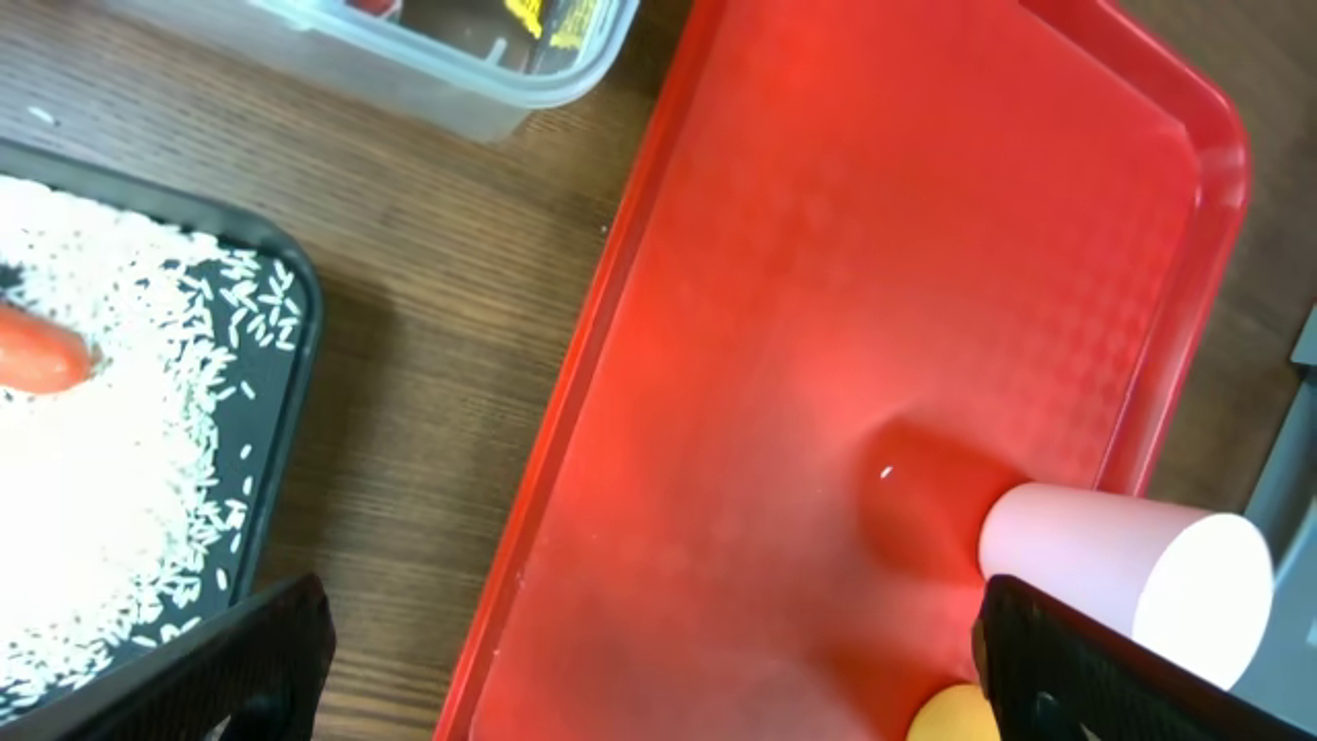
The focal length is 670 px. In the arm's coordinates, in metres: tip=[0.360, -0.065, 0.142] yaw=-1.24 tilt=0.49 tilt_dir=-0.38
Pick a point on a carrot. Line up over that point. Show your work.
Carrot: at (44, 350)
Going straight down, the gripper lands at: (515, 426)
Gap right in the image ~ -0.127 m
Gap up in the image ~ 0.030 m
Image right, in the arm's axes = (cos(yaw), sin(yaw)) = (cos(-1.24), sin(-1.24)) = (0.325, -0.946)
Image up, in the arm's axes = (-sin(yaw), cos(yaw)) = (0.946, 0.325)
Move = gap right * image right + gap up * image up = -0.127 * (0.325, -0.946) + 0.030 * (0.946, 0.325) = (-0.013, 0.130) m
Goal = tip + move = (0.360, -0.065) + (-0.013, 0.130) = (0.347, 0.065) m
Distance to move = sqrt((-0.013)**2 + 0.130**2) = 0.131 m
Lined up before moving (within 0.02 m)? 0.131 >= 0.02, so no
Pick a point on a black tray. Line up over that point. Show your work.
Black tray: at (258, 422)
Going straight down, the gripper lands at: (515, 426)
Gap right in the image ~ -0.081 m
Gap up in the image ~ 0.005 m
Image right, in the arm's axes = (cos(yaw), sin(yaw)) = (cos(-1.24), sin(-1.24)) = (0.325, -0.946)
Image up, in the arm's axes = (-sin(yaw), cos(yaw)) = (0.946, 0.325)
Move = gap right * image right + gap up * image up = -0.081 * (0.325, -0.946) + 0.005 * (0.946, 0.325) = (-0.022, 0.078) m
Goal = tip + move = (0.360, -0.065) + (-0.022, 0.078) = (0.338, 0.013) m
Distance to move = sqrt((-0.022)**2 + 0.078**2) = 0.081 m
Lined up before moving (within 0.02 m)? 0.081 >= 0.02, so no
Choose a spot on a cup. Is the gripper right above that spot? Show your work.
Cup: at (1155, 565)
Going straight down, the gripper lands at: (515, 426)
Gap right in the image ~ 0.213 m
Gap up in the image ~ -0.046 m
Image right, in the arm's axes = (cos(yaw), sin(yaw)) = (cos(-1.24), sin(-1.24)) = (0.325, -0.946)
Image up, in the arm's axes = (-sin(yaw), cos(yaw)) = (0.946, 0.325)
Move = gap right * image right + gap up * image up = 0.213 * (0.325, -0.946) + (-0.046) * (0.946, 0.325) = (0.026, -0.216) m
Goal = tip + move = (0.360, -0.065) + (0.026, -0.216) = (0.386, -0.281) m
Distance to move = sqrt(0.026**2 + (-0.216)**2) = 0.218 m
Lined up (within 0.02 m)? 0.218 >= 0.02, so no
